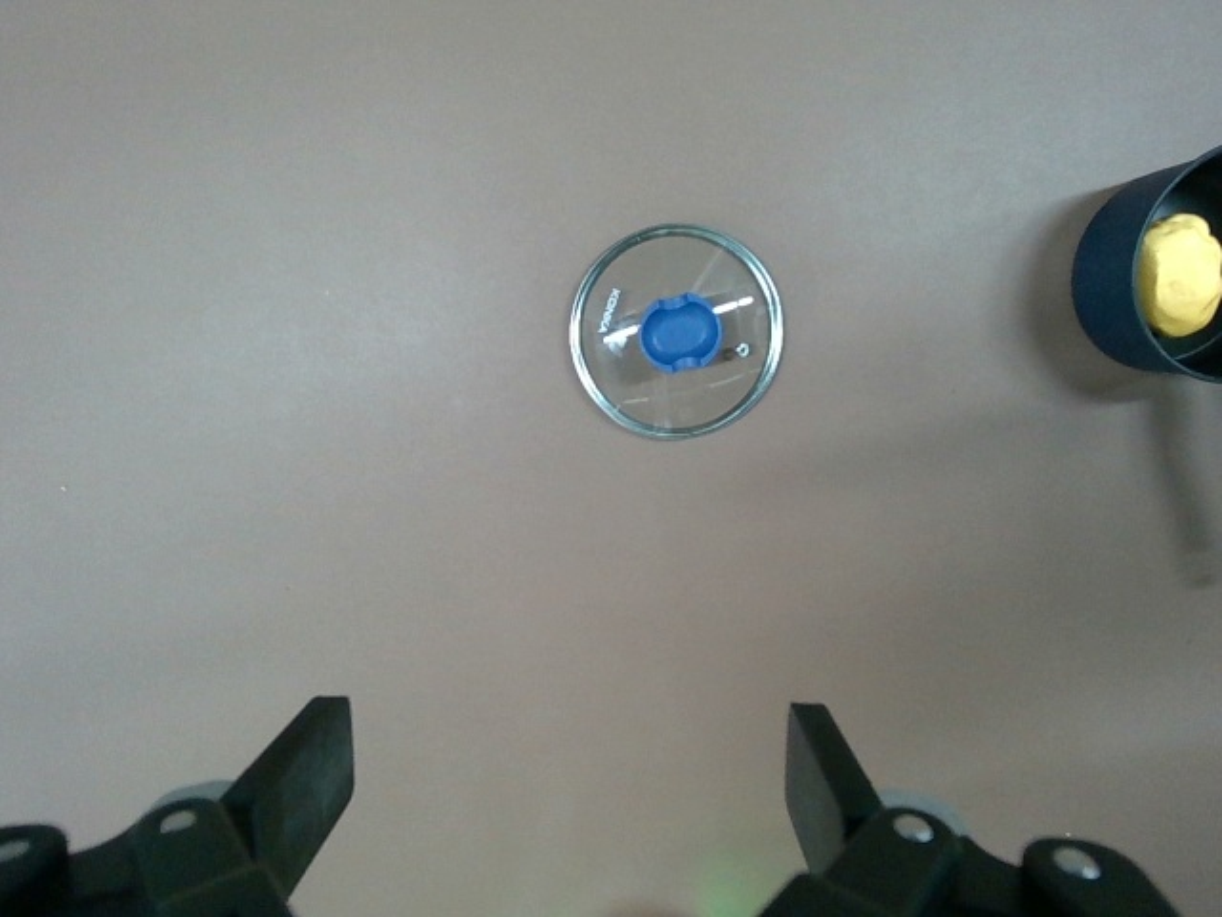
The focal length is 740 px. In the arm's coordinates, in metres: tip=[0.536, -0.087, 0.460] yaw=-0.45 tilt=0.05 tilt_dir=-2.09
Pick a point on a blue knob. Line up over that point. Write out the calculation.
Blue knob: at (680, 325)
Spot straight below the gripper: (607, 463)
Gap right in the image ≈ 0.058 m
Gap up in the image ≈ 0.111 m
Image right, in the arm's axes = (cos(yaw), sin(yaw)) = (cos(-0.45), sin(-0.45)) = (0.900, -0.435)
Image up, in the arm's axes = (-sin(yaw), cos(yaw)) = (0.435, 0.900)
Move = gap right × image right + gap up × image up = 0.058 × (0.900, -0.435) + 0.111 × (0.435, 0.900) = (0.100, 0.075) m
Target = tip + move = (0.536, -0.087) + (0.100, 0.075) = (0.636, -0.012) m
Distance to move = √(0.100² + 0.075²) = 0.125 m
Lined up before moving (within 0.02 m)? 0.125 ≥ 0.02, so no
